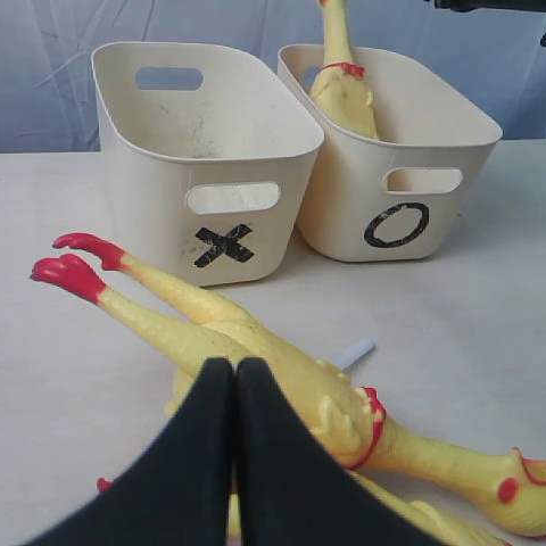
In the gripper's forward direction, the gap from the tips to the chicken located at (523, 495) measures 16.7cm.
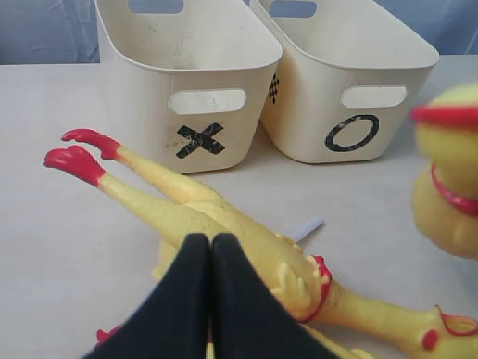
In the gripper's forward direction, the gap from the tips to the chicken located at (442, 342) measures 16.8cm.
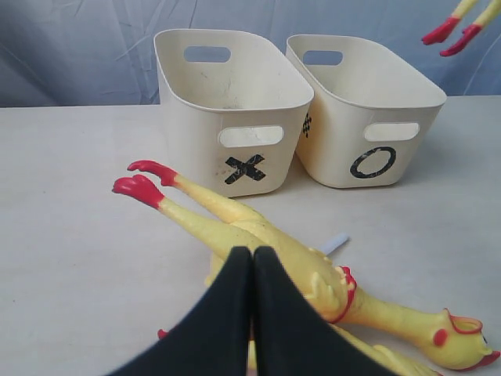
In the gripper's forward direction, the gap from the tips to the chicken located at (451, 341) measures 16.7cm.
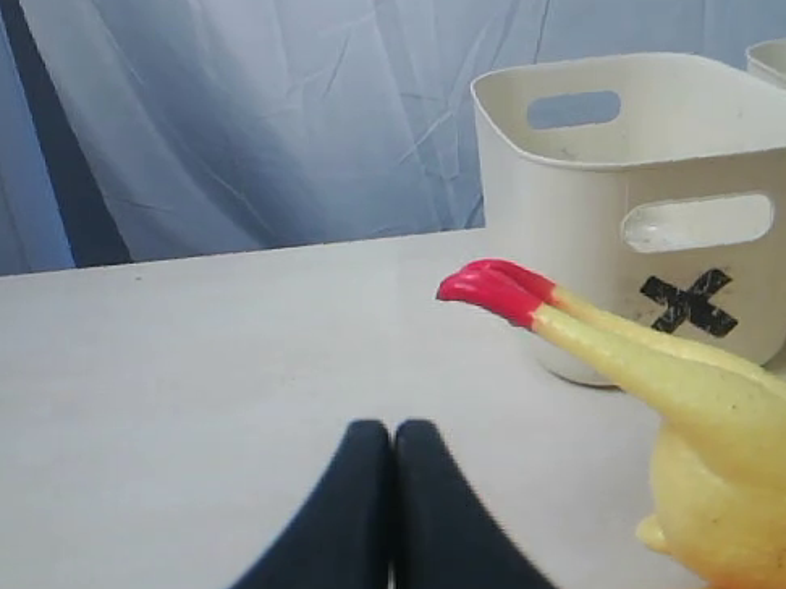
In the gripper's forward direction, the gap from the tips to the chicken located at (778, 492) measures 12.5cm.
